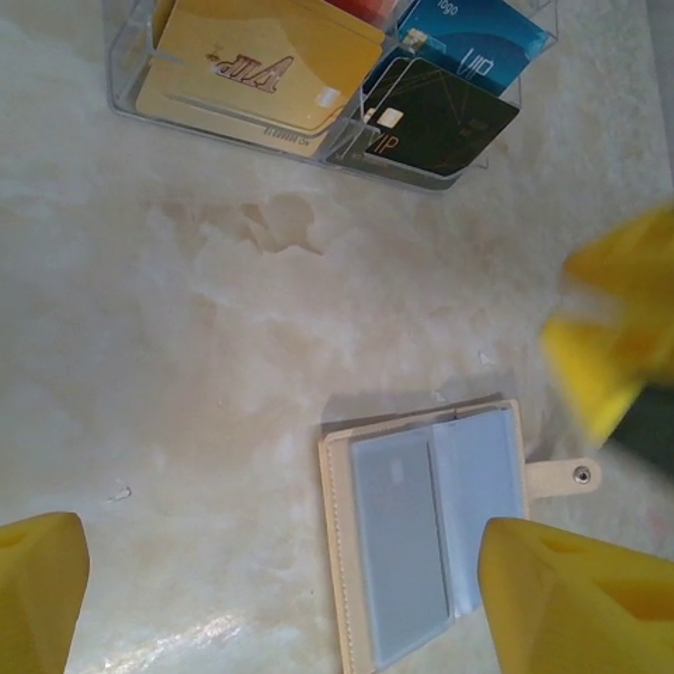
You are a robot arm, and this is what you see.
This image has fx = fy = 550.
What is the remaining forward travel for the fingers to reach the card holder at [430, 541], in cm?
Around 12.5 cm.

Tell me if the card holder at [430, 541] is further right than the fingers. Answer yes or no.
Yes.

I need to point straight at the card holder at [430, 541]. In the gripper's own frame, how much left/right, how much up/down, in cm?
7.1 cm right, 12.9 cm down.

